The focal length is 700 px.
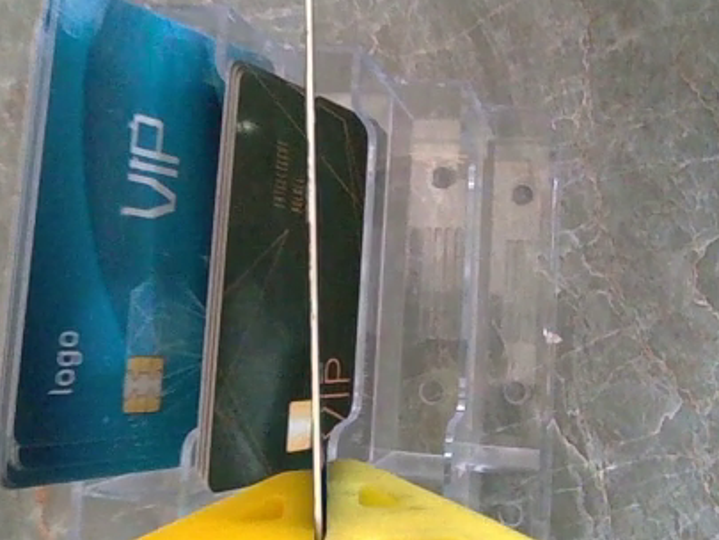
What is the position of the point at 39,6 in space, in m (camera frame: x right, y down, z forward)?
(-0.121, -0.100, 0.253)

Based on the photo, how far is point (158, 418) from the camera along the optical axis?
14.0cm

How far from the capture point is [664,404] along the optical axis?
214 mm

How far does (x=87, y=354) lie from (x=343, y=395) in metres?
0.061

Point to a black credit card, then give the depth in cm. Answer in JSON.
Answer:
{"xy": [263, 295], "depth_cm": 14.5}

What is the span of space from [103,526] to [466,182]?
0.166 metres

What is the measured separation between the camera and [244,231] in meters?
0.141

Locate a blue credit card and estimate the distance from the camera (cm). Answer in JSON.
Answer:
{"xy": [112, 242], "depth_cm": 13.1}

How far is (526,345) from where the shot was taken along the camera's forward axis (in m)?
0.219

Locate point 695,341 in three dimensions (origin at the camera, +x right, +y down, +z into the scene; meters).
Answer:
(0.100, 0.021, 0.214)

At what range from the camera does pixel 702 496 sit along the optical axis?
0.211m

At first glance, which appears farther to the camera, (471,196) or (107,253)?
(471,196)

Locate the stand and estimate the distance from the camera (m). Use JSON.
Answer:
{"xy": [476, 260], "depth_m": 0.223}

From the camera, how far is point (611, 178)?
0.221m

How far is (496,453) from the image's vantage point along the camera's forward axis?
0.217 meters

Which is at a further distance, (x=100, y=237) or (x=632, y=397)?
(x=632, y=397)

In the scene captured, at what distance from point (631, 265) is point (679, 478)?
0.210 feet

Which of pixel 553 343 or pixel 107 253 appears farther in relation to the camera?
pixel 553 343

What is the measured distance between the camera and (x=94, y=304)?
12.9 centimetres

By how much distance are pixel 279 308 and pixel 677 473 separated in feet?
0.451
